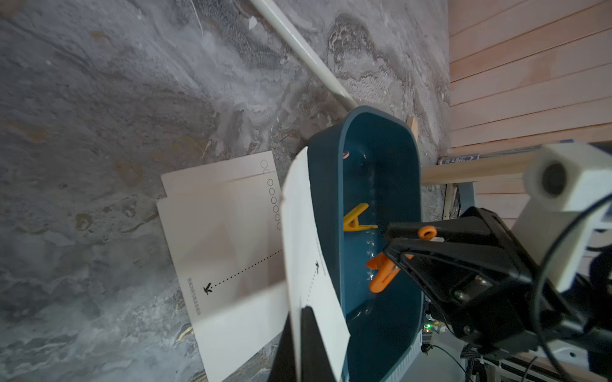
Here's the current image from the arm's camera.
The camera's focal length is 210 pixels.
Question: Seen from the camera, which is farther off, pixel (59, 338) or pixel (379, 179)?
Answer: pixel (379, 179)

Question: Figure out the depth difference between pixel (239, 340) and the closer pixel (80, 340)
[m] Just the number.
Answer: 0.060

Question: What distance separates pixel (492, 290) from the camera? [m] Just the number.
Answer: 0.154

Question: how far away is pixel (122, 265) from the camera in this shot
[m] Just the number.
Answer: 0.130

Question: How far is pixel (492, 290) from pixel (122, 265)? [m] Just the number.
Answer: 0.250

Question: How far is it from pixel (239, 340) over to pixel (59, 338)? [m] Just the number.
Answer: 0.110

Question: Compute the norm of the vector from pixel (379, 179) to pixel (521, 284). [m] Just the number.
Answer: 0.176

